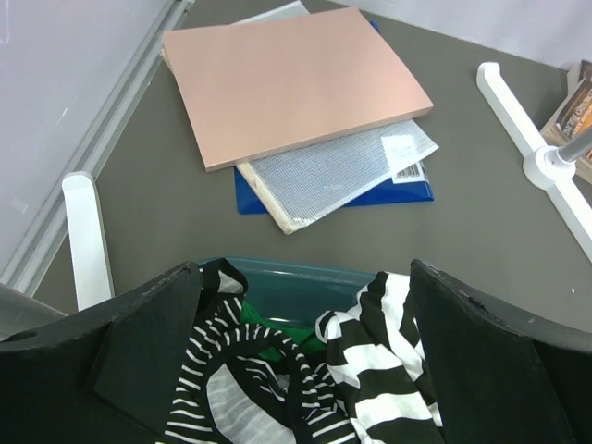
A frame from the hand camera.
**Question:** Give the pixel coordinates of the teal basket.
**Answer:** x=305, y=276

